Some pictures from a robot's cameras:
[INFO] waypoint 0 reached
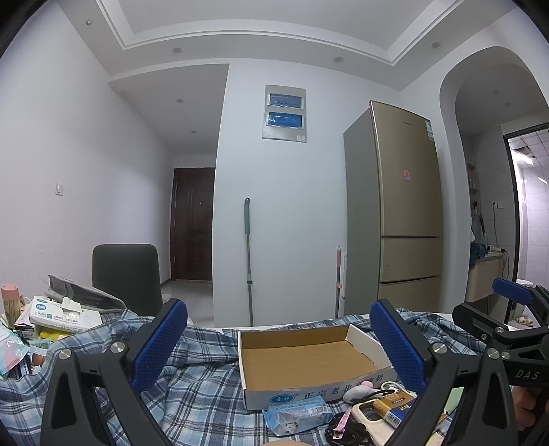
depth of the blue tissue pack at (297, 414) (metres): 0.18
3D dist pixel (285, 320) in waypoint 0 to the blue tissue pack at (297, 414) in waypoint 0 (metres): 1.37
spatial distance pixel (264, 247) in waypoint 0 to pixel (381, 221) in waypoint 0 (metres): 0.77
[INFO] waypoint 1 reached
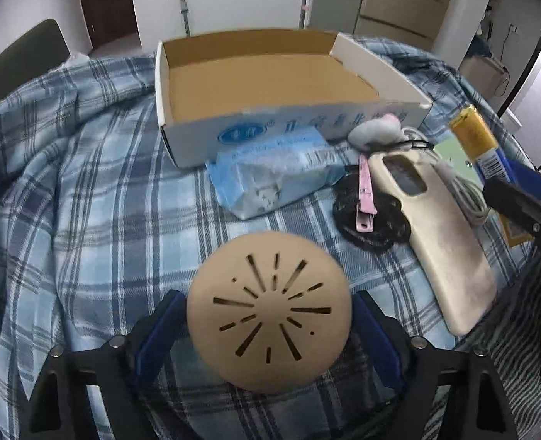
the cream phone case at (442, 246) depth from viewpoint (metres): 0.13
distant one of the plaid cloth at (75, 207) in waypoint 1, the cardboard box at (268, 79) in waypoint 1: cardboard box
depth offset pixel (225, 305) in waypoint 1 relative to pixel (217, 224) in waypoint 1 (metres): -0.04
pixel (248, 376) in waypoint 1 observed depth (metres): 0.09
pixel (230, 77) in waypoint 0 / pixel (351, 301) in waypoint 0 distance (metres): 1.98
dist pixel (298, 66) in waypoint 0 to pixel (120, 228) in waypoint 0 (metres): 2.51
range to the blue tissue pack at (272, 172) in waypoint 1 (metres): 0.13
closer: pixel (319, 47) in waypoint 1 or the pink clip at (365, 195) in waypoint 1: pink clip at (365, 195) in waypoint 1
